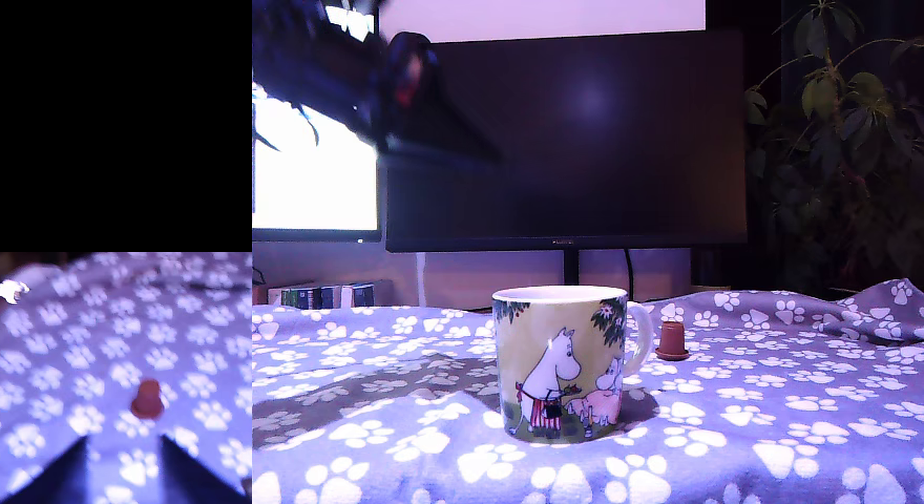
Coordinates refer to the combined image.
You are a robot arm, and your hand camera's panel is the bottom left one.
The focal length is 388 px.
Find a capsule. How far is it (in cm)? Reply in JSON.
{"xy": [147, 397], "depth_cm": 34.1}
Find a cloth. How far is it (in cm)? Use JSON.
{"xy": [43, 374], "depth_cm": 40.9}
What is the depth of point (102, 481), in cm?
31.3
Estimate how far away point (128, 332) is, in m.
0.453
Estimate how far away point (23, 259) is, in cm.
59.9
